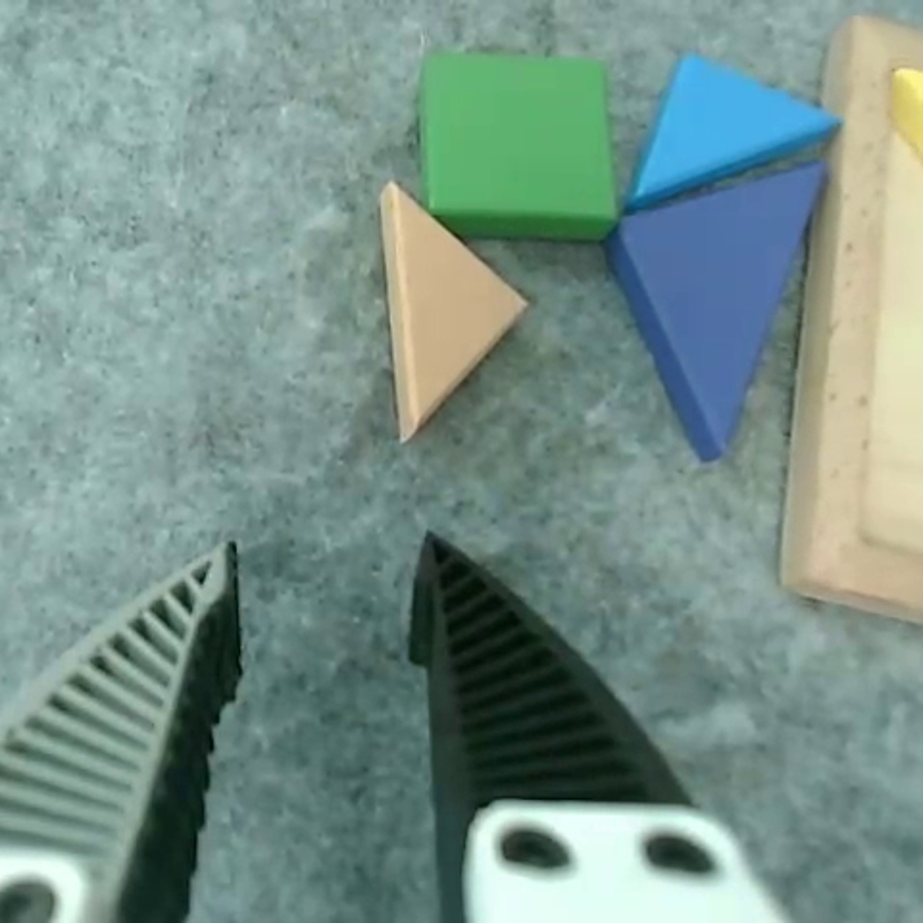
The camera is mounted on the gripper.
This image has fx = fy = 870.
Would the dark blue triangle located at (697, 264) have to move rightward in the image to sit directly above or below the tan triangle located at (454, 308)?
no
With the camera looking straight north, which compass direction, east or west, leads from the yellow triangle located at (920, 95) toward the light blue triangle located at (723, 124)?
west
Claim one: the yellow triangle located at (920, 95) sits left of the dark blue triangle located at (697, 264). Claim two: the yellow triangle located at (920, 95) sits right of the dark blue triangle located at (697, 264). Which claim is true, the first claim or the second claim?
the second claim
Nudging the light blue triangle located at (723, 124) so it sits further from the image's vertical centre line means moving it which way, right or left?
right
